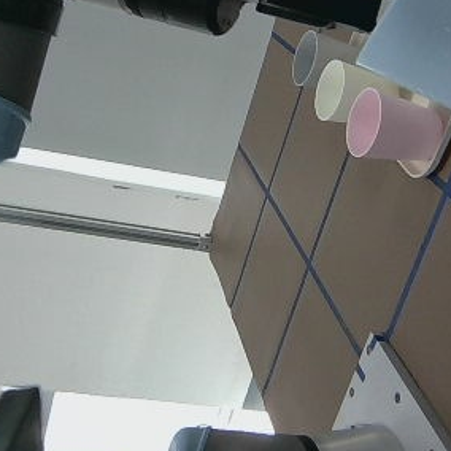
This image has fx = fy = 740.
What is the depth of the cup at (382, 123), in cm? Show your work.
True size ≈ 10.0 cm
Edges: (349, 120), (442, 130)
Size in pixels = √((442 − 349)² + (130 − 120)²) = 94 px
Depth = focal length × true size / size in pixels = 740 × 10.0 / 94 = 78.7 cm
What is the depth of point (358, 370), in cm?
86.5
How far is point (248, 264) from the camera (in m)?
1.31
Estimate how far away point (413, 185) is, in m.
0.83
